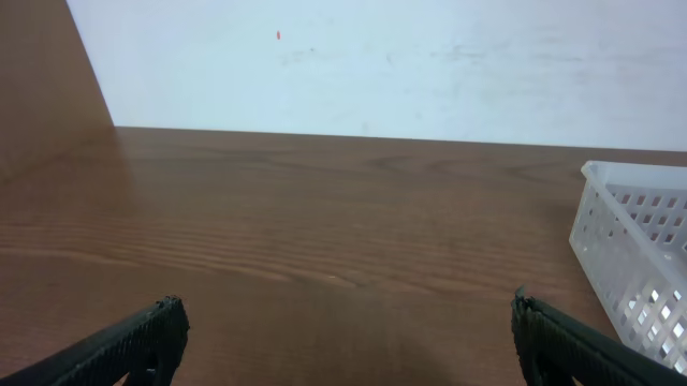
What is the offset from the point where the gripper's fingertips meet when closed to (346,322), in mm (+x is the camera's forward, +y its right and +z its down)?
(196, 1, 74)

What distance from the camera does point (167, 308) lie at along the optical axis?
8.9 centimetres

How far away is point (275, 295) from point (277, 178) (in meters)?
0.217

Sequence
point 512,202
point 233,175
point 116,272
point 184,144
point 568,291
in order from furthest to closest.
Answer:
point 184,144 > point 233,175 > point 512,202 > point 116,272 > point 568,291

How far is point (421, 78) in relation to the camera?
0.546 m

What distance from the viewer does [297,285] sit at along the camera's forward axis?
32.6 cm

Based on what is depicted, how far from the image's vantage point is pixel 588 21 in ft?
1.557

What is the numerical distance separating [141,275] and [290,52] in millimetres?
388

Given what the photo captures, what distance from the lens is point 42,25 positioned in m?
0.526

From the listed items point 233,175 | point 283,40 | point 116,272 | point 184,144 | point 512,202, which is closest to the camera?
point 116,272

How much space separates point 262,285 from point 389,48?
0.394 m

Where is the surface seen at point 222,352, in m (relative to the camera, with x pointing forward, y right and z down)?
(0.268, -0.095, 0.122)

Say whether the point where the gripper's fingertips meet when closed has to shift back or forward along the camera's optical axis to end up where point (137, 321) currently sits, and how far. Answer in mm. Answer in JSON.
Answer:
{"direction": "back", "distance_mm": 18}

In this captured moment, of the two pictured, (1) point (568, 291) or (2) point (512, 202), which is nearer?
(1) point (568, 291)

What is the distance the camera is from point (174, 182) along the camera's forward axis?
0.487 meters

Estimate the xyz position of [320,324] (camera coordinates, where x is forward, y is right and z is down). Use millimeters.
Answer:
(289, -21, 108)

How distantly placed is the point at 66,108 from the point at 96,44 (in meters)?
0.121

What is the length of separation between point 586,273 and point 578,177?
0.217 meters

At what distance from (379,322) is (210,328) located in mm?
139

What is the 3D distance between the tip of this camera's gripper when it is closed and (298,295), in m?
0.232

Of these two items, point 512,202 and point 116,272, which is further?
point 512,202

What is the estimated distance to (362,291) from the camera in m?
0.320

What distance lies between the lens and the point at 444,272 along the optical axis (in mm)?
339

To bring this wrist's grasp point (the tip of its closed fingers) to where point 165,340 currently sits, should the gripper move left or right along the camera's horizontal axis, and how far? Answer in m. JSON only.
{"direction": "left", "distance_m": 0.044}

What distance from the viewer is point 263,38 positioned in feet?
1.789

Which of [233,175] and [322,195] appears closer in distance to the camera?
[322,195]

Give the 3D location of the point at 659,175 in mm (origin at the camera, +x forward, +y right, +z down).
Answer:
(324, 295, -17)
